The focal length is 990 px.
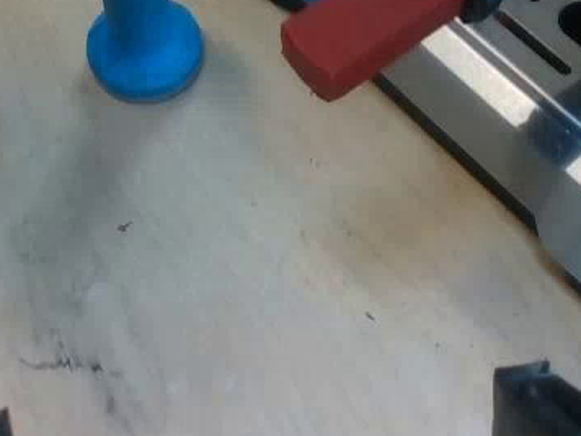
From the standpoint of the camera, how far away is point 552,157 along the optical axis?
14.16 inches

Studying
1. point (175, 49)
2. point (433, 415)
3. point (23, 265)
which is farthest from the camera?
point (175, 49)

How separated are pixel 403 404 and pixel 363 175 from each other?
0.10 m

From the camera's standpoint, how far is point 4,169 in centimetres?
41.6

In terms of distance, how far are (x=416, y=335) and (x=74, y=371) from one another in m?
0.13

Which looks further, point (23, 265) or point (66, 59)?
point (66, 59)

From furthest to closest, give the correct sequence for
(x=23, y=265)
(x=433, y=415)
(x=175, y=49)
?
(x=175, y=49) > (x=23, y=265) > (x=433, y=415)

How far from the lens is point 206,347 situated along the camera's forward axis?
37.8 cm

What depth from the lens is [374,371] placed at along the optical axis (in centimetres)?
37.5

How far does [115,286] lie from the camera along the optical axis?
1.280 ft

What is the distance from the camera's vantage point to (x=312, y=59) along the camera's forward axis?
253mm

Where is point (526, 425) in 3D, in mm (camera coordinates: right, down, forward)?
(24, 21, 104)

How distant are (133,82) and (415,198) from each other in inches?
5.04

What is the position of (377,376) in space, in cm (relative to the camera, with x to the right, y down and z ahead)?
(3.2, 5.9, 37.4)

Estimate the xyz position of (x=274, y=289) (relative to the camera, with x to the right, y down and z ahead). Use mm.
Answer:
(-6, 28, 390)

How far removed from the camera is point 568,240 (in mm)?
368

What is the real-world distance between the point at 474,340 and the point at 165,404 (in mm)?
118

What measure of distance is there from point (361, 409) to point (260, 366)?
0.133ft

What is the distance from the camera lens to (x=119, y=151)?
0.42m

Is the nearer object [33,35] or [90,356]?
[90,356]

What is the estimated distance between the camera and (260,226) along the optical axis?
40.4cm

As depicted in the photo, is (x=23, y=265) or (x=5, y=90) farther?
(x=5, y=90)

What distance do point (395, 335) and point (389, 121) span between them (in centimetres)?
9.7
